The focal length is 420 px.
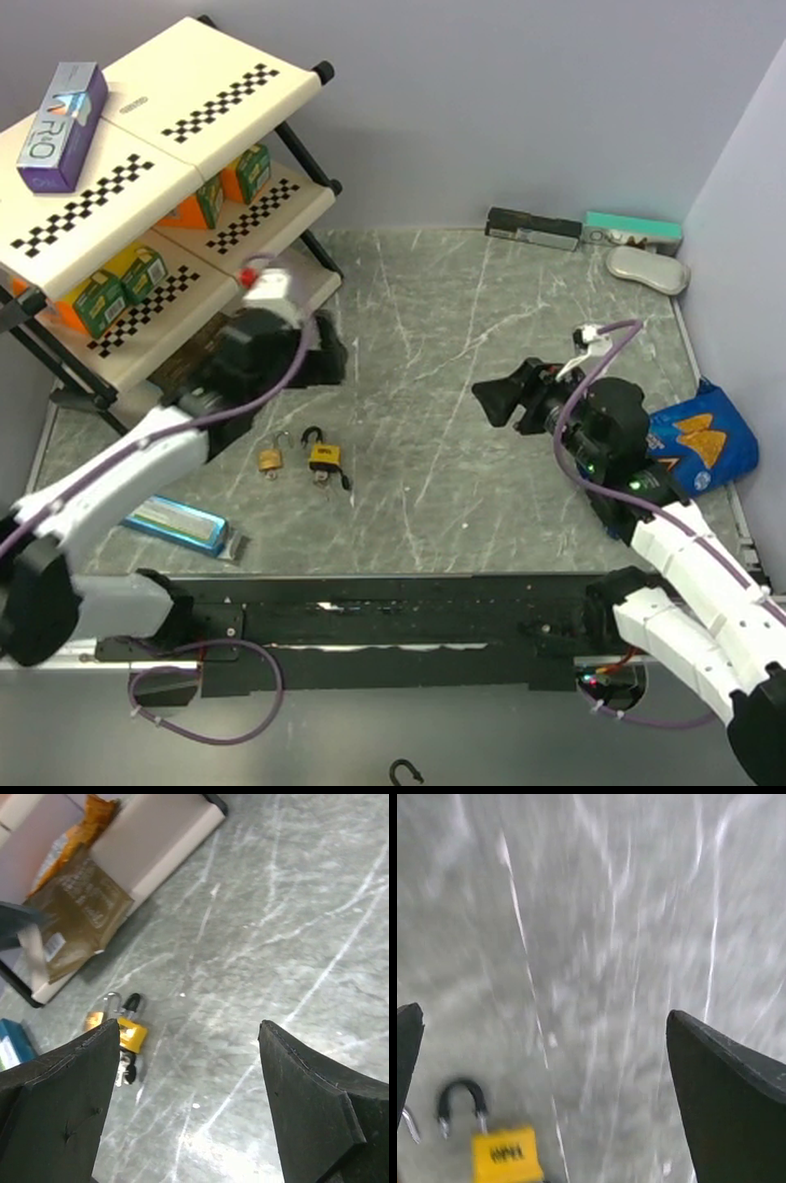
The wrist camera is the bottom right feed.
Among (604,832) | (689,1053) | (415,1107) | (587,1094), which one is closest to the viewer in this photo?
(689,1053)

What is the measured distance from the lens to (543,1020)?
0.342 meters

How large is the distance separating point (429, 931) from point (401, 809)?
0.106m

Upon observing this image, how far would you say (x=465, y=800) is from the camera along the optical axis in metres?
0.348

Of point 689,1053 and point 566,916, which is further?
point 566,916

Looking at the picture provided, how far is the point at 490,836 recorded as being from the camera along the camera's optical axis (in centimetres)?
35.1

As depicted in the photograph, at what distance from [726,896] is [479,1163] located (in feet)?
1.094

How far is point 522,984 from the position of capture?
0.341m

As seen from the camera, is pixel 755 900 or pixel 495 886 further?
pixel 755 900

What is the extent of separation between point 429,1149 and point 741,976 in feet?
1.035

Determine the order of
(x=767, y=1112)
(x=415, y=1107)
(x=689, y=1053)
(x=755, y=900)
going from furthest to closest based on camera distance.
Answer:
(x=755, y=900)
(x=415, y=1107)
(x=689, y=1053)
(x=767, y=1112)

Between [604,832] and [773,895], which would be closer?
[604,832]

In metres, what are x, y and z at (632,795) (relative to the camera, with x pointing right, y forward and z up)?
(0.041, 0.413, 0.192)

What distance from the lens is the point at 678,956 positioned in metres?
0.400

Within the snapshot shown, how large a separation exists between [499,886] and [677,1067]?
25.8cm

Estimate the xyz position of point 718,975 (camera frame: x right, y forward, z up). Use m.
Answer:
(0.121, 0.412, 0.013)

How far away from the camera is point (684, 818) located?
43.2 cm

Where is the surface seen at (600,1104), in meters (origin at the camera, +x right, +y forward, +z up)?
(0.007, 0.348, -0.094)

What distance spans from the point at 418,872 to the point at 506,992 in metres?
0.120

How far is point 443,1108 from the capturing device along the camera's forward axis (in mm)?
303

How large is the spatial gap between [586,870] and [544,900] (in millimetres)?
51

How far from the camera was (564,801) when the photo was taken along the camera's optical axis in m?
0.384

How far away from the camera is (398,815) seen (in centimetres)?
32.5
